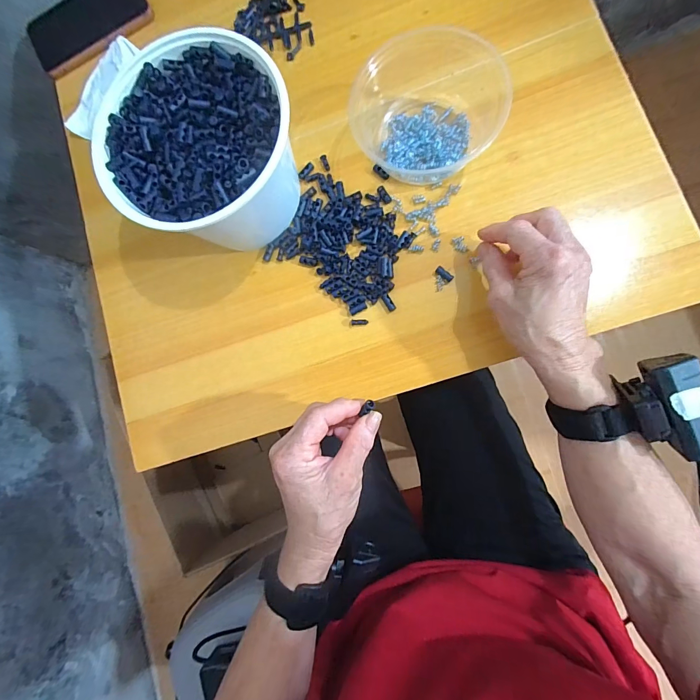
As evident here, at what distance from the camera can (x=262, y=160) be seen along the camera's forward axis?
0.278 meters

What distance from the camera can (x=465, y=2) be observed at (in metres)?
0.380

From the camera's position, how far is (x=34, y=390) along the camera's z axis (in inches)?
31.96

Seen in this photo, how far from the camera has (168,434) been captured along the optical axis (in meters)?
0.386

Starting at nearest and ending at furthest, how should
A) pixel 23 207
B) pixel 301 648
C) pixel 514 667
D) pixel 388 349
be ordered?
pixel 514 667 → pixel 301 648 → pixel 388 349 → pixel 23 207

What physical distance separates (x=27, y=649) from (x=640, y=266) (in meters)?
1.120

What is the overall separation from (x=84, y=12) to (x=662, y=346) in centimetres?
112.7

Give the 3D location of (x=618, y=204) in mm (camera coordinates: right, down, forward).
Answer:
(253, -138, 339)

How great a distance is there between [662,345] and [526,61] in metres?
0.694

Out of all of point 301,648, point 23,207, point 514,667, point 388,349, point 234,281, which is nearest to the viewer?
point 514,667

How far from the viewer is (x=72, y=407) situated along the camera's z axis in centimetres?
88.3

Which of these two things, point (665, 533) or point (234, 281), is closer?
point (665, 533)

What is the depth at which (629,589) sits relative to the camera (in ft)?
0.905

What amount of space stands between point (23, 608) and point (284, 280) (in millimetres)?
828

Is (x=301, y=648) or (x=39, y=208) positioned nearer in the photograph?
(x=301, y=648)

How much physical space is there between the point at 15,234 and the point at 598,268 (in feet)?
3.752

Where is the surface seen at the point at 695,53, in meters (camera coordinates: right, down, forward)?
(0.779, -0.669, 0.811)

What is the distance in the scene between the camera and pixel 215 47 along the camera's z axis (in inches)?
11.72

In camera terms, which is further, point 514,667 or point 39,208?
point 39,208

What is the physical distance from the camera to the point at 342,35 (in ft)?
1.322

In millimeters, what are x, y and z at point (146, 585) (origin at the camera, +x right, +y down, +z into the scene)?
(-512, 593, 905)

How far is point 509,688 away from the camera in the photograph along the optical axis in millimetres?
228

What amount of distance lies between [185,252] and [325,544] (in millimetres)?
334
